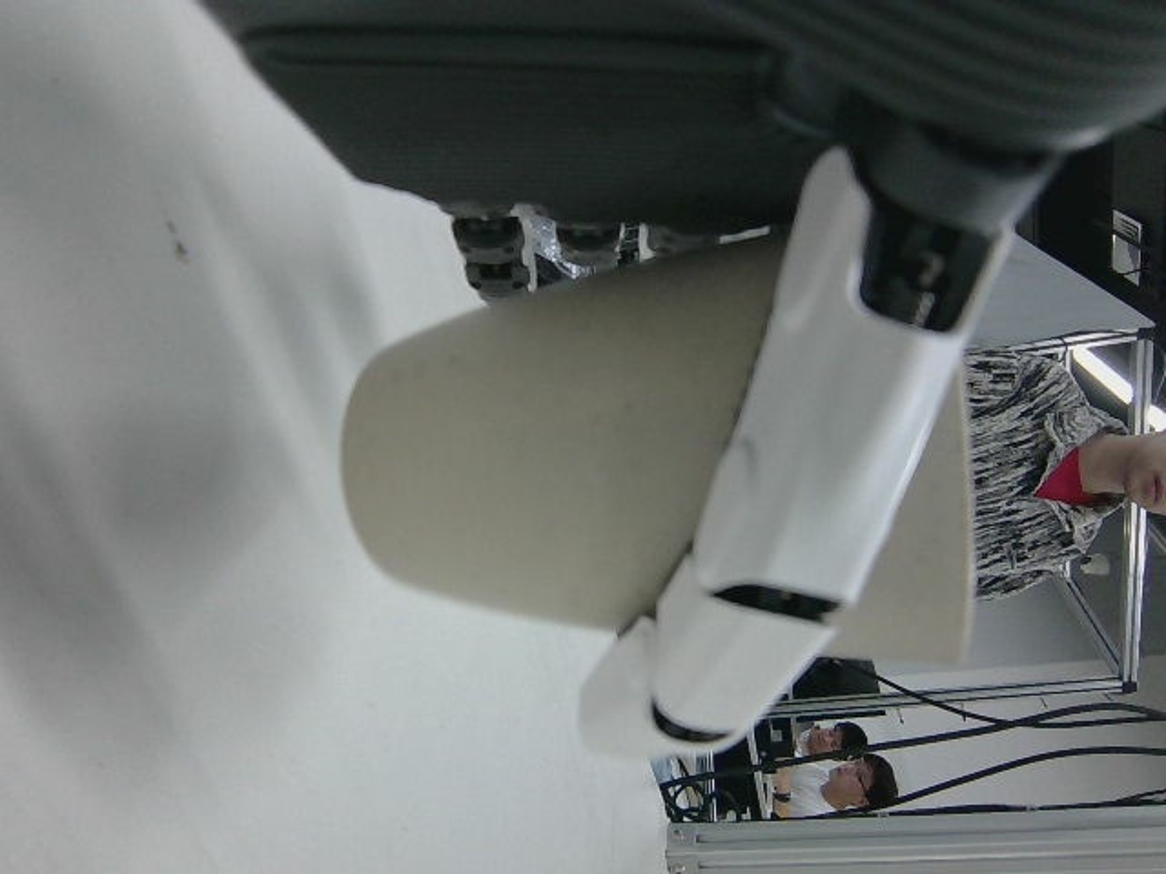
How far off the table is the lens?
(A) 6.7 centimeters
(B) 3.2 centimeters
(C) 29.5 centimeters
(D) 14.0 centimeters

D

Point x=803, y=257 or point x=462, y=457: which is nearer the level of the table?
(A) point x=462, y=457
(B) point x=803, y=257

A

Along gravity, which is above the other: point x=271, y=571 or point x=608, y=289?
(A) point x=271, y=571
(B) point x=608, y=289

B

